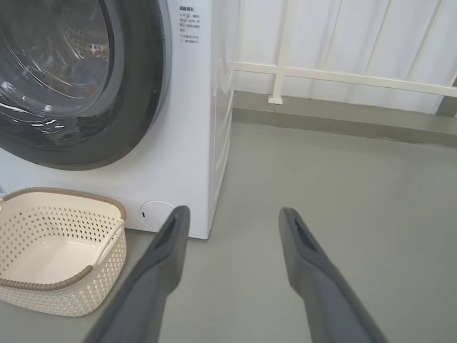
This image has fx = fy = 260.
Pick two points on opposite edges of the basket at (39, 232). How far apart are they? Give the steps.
True span ≈ 23.5 cm
Edges: (24, 307), (48, 188)
Apparent span = √((48 − 24)² + (307 − 188)²) = 121 px
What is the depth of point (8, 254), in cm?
53.5
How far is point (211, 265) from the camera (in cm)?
57.3
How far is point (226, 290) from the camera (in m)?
0.525
